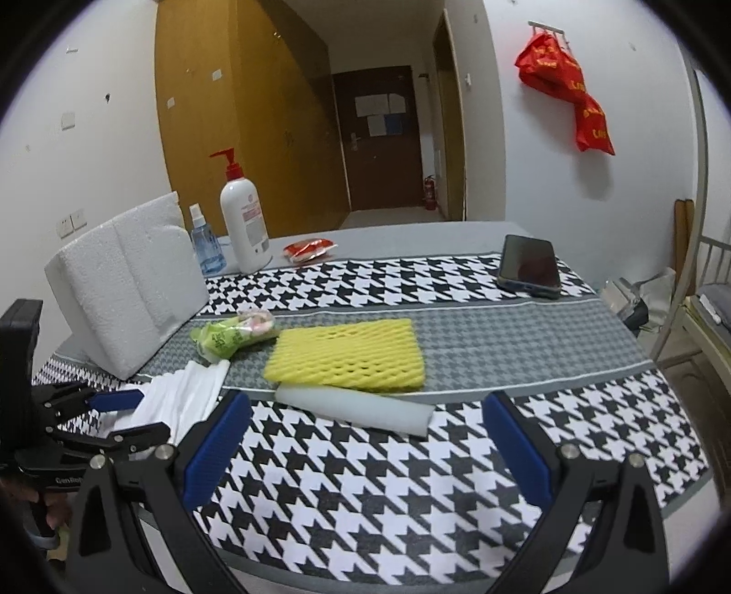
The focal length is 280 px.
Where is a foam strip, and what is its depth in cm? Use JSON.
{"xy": [357, 406], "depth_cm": 17.0}
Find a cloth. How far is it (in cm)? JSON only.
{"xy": [182, 393], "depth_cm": 20.1}
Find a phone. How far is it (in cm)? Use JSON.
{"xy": [530, 267], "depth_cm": 29.3}
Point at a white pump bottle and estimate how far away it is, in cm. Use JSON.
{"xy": [244, 224], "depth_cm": 36.9}
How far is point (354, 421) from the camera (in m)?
0.168
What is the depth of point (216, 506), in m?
0.121
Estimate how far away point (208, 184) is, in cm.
129.6
